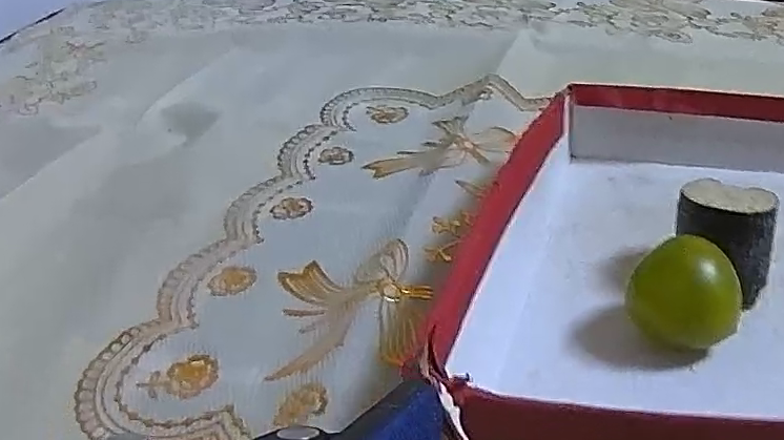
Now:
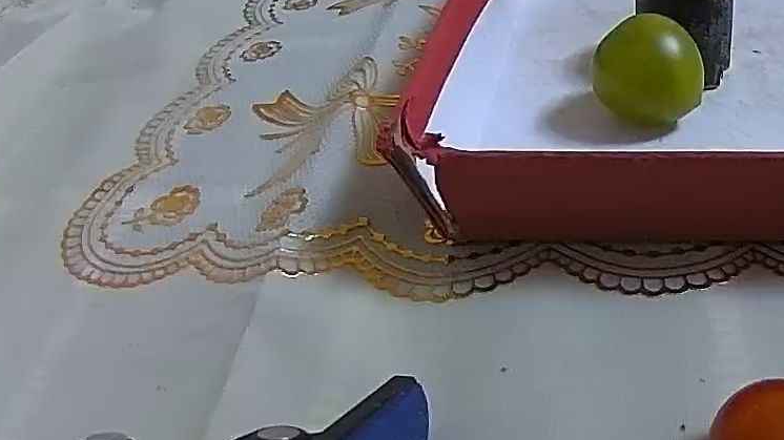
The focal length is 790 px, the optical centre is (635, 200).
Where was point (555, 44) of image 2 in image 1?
[590, 243]
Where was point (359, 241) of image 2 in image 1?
out of view
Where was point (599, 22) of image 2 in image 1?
[637, 222]
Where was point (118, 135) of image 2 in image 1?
[140, 282]
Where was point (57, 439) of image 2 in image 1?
out of view
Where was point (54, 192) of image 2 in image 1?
[70, 333]
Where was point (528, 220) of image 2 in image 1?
out of view
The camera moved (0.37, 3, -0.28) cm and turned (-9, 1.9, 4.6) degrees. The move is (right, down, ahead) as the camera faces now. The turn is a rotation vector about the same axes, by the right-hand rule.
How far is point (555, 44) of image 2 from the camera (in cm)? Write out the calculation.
Match in image 1: (590, 243)
Lens distortion: small
Corrected for the turn = (590, 243) rotated by (9, -1.9, -4.6) degrees = (562, 123)
Shift in y = 123 - 44 = 79 px
Pixels from centre = 123 - 200 = -77 px
Depth = (focal length · move down - pixels from centre · move ahead) / shift = (790 · 3 - (-77) · (-0.28)) / 79 = (2370 - 21.56) / 79 = 2348.44 / 79 = 29.7 cm
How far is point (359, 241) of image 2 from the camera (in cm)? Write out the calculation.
Match in image 1: out of view, so can't triangulate
Depth ≈ 20.2 cm
